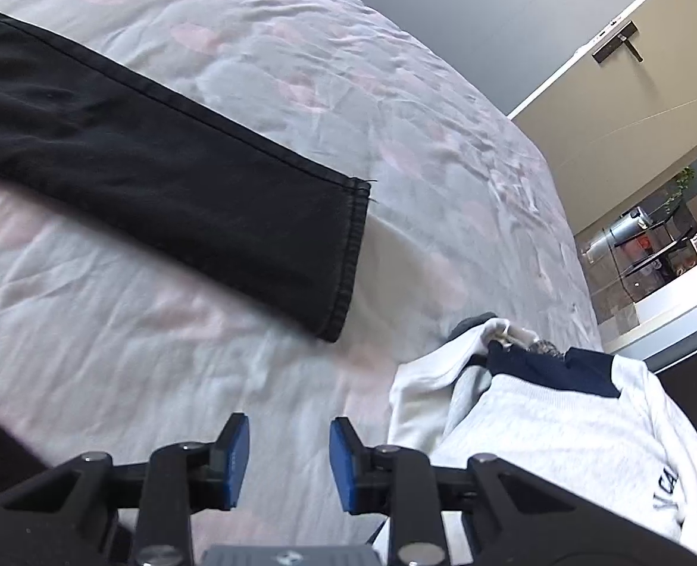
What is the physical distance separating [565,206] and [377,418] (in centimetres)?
203.6

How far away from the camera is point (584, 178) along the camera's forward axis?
1.86 metres

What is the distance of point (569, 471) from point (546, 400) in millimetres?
85

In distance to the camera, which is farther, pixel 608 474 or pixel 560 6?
pixel 560 6

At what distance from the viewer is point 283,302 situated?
0.32 metres

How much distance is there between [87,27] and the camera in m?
0.36

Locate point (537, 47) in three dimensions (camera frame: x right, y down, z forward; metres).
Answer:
(0.801, -0.974, 1.532)

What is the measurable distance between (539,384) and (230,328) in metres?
0.25

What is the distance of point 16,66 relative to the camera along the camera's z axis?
0.27 meters

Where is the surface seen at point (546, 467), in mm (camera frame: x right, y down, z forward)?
(124, 108, 235)

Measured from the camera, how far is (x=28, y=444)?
0.18 m

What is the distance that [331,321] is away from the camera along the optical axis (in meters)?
0.33

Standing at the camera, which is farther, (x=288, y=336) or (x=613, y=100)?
(x=613, y=100)

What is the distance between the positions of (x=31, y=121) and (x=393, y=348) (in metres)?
0.35

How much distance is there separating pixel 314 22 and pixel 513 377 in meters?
0.66

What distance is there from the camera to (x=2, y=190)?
0.759 feet

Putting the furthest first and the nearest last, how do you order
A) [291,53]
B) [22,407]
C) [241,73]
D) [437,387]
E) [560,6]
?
[560,6] > [291,53] > [241,73] > [437,387] > [22,407]

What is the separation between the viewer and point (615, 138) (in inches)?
65.39

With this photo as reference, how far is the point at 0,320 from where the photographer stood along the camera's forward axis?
0.20m

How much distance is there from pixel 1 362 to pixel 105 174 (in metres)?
0.15

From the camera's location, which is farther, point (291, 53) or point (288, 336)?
point (291, 53)

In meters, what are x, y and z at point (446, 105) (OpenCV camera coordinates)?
(0.199, -0.349, 0.815)

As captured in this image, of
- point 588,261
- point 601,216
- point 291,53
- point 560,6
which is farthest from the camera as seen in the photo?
point 588,261
